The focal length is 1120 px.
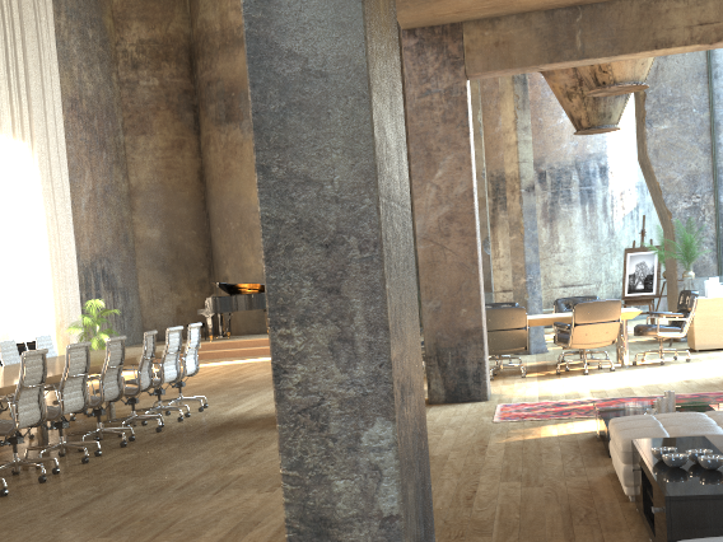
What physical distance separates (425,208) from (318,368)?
777 centimetres

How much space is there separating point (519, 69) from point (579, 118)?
363 inches

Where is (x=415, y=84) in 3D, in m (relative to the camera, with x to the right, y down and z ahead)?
(0.53, -1.89, 11.77)

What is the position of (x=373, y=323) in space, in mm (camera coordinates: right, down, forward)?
(42, 193, 4065)

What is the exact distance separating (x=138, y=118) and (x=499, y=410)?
58.6 feet

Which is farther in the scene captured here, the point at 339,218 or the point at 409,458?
the point at 409,458

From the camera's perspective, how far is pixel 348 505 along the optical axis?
4081 mm

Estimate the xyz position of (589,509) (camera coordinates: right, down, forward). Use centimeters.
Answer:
(124, 130, 611)

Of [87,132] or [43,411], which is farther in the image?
[87,132]

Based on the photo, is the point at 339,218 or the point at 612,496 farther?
the point at 612,496

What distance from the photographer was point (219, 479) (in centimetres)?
794

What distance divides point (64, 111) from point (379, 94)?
65.1 feet

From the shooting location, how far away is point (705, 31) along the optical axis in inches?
447

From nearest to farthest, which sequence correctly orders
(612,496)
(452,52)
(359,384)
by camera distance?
1. (359,384)
2. (612,496)
3. (452,52)

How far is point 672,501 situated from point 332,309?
1.64 metres

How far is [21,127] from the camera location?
67.5ft

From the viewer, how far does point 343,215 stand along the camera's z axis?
4.08 m

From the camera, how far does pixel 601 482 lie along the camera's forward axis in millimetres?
6848

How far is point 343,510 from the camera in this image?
408 centimetres

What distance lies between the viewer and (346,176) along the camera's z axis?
13.4 feet

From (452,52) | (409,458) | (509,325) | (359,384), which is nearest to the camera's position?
(359,384)

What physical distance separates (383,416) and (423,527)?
0.85 m

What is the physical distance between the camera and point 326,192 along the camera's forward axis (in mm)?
4090
